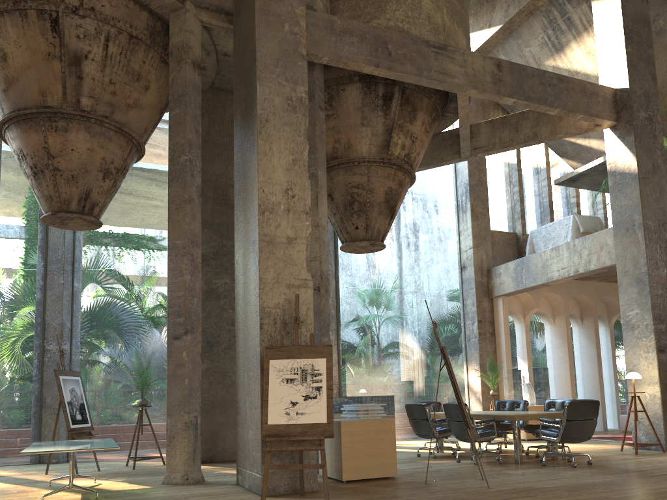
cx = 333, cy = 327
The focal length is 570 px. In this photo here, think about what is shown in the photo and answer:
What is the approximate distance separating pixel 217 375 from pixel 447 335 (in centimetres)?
4677

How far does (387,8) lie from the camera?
860 cm

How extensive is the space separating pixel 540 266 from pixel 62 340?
9706 mm

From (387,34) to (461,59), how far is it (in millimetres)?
1306

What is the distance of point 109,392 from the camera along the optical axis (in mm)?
37364

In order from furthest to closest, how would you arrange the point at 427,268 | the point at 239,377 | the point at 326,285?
the point at 427,268, the point at 326,285, the point at 239,377

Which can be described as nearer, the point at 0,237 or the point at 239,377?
the point at 239,377

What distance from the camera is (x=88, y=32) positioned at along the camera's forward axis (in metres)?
7.44

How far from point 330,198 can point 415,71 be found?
246 centimetres

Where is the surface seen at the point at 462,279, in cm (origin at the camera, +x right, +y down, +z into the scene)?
(321, -119, 1428)

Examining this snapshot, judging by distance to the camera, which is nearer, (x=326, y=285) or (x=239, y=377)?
(x=239, y=377)

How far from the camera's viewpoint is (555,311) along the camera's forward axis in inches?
578

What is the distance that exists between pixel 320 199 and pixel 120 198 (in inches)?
1673

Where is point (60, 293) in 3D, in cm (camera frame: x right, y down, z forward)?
(-499, -62, 1046)

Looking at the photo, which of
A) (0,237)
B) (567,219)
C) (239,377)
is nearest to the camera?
(239,377)

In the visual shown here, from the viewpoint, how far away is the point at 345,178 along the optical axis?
31.5 feet

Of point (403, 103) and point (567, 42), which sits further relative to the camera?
point (567, 42)

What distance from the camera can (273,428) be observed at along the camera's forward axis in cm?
555

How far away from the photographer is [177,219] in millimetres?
7464

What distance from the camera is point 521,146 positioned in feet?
35.9

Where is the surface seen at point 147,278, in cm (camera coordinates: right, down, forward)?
(-1469, -388, 4520)

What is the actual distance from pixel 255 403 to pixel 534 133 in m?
7.89

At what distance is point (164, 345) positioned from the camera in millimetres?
41760
